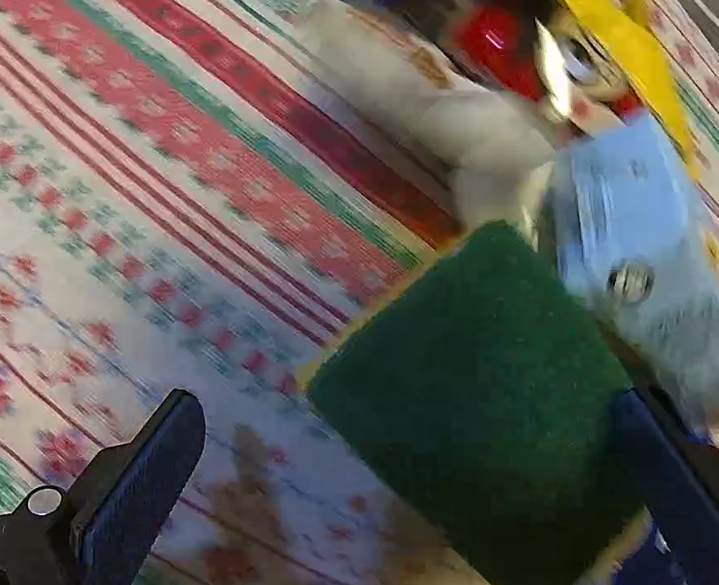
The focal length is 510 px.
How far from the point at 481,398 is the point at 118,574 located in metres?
0.077

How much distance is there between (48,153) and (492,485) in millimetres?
147

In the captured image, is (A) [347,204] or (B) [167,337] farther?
(A) [347,204]

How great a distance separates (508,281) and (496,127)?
0.159ft

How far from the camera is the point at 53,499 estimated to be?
0.228 ft

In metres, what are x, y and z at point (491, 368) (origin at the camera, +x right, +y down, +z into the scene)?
(0.026, 0.015, 0.098)

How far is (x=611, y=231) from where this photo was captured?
0.344 feet

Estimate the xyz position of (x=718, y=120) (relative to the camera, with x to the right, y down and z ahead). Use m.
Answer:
(0.201, -0.095, 0.221)

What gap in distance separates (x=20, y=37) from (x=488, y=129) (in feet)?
0.499

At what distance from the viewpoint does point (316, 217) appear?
0.152m

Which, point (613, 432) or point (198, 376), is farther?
point (198, 376)

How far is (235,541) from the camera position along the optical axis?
0.439 ft

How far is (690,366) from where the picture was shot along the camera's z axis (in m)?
0.108

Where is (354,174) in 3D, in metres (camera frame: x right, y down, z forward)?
(-0.002, -0.037, 0.157)

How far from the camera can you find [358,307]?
15.4 centimetres

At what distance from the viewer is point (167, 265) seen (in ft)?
0.447

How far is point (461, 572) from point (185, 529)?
0.305 feet

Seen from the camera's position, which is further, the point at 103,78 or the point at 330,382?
the point at 103,78

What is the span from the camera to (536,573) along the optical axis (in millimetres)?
98

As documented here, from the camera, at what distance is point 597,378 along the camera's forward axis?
9.8cm
